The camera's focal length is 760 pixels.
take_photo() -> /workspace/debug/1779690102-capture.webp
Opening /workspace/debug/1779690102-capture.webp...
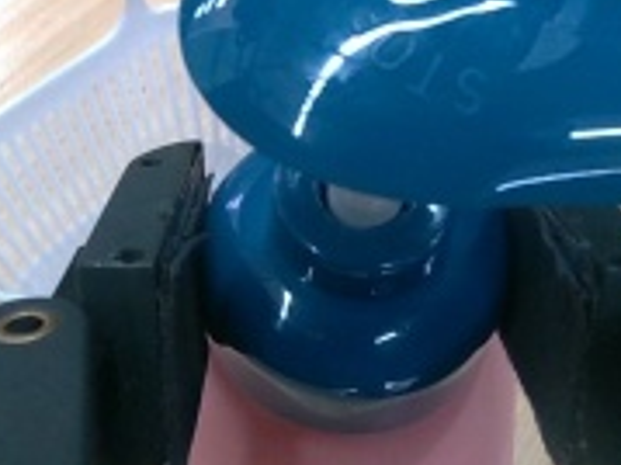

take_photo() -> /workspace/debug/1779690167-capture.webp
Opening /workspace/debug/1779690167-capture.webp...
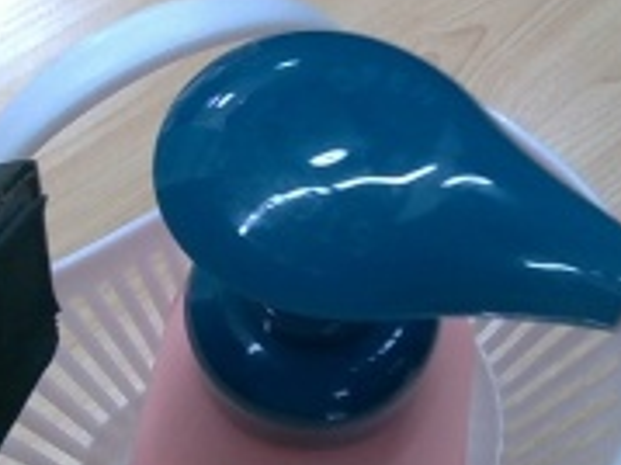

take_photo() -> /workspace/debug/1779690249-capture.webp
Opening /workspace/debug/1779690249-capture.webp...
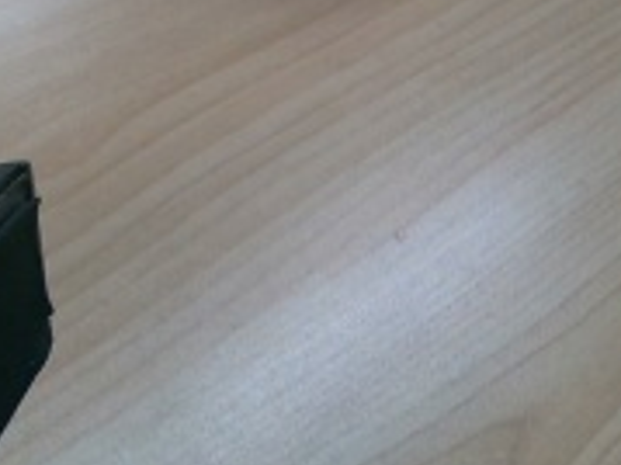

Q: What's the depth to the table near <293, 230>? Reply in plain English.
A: The table near <293, 230> appears at a camera distance of 7.7 inches.
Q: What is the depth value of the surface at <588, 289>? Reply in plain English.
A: The distance from the camera to the surface at <588, 289> is 7.5 inches.
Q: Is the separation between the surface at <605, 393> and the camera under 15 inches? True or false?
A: true
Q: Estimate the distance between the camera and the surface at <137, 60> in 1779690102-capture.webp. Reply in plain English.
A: From where the picture was taken, the surface at <137, 60> in 1779690102-capture.webp is about 10.9 inches away.
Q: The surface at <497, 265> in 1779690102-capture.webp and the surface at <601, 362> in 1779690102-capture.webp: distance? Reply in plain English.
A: The 3D distance between the surface at <497, 265> in 1779690102-capture.webp and the surface at <601, 362> in 1779690102-capture.webp comes to 0.8 inches.
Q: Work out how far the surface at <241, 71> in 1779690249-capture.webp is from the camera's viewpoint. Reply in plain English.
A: The distance between the lens and the surface at <241, 71> in 1779690249-capture.webp is 8.9 inches.
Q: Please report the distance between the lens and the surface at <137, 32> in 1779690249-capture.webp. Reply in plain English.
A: The estimated depth of the surface at <137, 32> in 1779690249-capture.webp from the camera is 9.1 inches.
